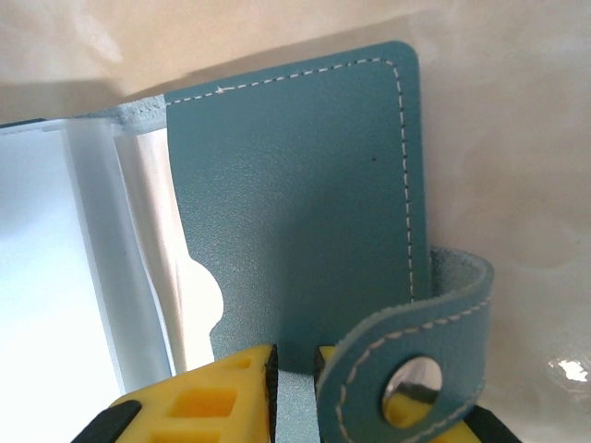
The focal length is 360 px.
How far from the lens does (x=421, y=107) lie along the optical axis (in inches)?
2.97

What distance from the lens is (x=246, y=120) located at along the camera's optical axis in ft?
0.27

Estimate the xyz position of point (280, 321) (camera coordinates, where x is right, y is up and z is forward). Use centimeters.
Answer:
(-0.4, -2.4, 9.0)

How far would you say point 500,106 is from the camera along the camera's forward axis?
7.1cm

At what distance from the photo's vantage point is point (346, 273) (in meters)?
0.08

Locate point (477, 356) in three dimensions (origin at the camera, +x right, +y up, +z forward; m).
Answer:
(0.031, -0.022, 0.061)

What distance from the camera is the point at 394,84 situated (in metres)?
0.07

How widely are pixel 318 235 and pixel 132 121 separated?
58 mm

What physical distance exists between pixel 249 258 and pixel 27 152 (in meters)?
0.06

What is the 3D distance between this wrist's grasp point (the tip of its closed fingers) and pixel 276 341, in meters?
0.008

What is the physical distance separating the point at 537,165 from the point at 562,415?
56 mm

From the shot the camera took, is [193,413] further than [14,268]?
No

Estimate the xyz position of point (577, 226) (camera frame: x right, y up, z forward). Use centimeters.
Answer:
(5.6, 0.0, 7.1)

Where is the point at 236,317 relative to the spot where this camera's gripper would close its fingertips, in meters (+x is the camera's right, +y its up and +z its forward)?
(-0.016, 0.011, 0.002)

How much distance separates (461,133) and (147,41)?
0.263ft

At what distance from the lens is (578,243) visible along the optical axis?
7.1 centimetres

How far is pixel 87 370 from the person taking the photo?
0.354ft

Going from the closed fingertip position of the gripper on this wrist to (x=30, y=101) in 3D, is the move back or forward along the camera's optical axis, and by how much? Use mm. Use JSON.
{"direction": "forward", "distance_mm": 17}

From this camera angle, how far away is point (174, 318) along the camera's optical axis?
10.5cm

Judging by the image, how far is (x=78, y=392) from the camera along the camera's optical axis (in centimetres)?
11.2

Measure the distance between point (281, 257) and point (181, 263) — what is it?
3.1 centimetres

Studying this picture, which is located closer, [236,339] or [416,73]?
[416,73]

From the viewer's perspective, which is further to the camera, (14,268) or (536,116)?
(14,268)

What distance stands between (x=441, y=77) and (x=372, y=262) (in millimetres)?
41

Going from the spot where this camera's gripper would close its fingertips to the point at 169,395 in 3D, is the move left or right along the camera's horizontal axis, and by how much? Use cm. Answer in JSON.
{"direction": "left", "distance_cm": 2.4}
